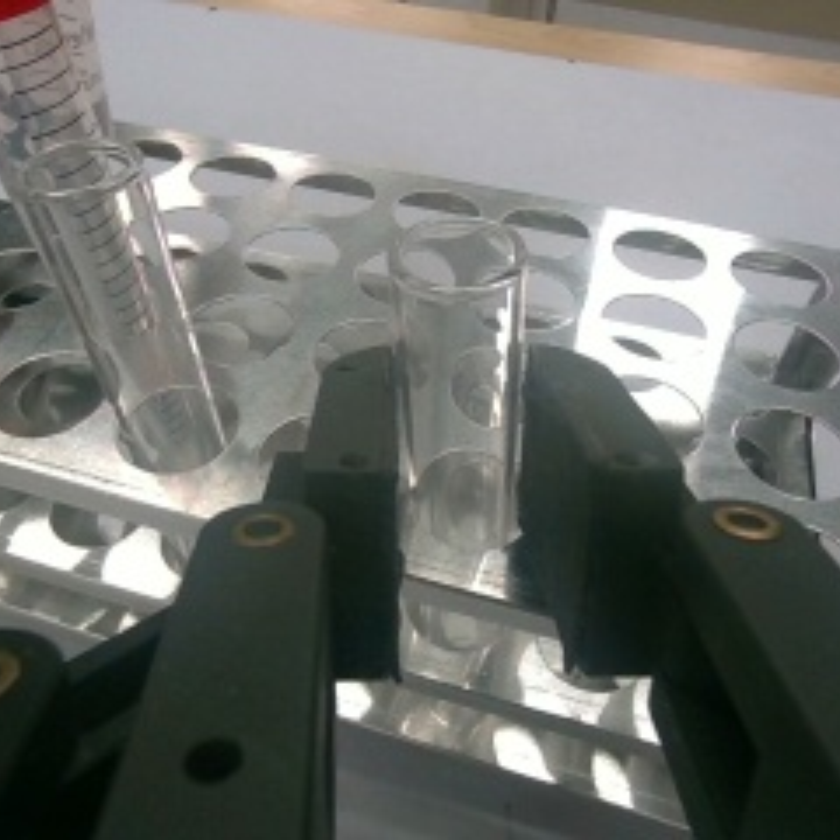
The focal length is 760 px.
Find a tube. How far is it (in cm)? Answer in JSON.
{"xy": [89, 187], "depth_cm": 10.1}
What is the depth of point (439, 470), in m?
0.095
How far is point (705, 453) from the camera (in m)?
0.114
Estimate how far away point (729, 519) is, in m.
0.075
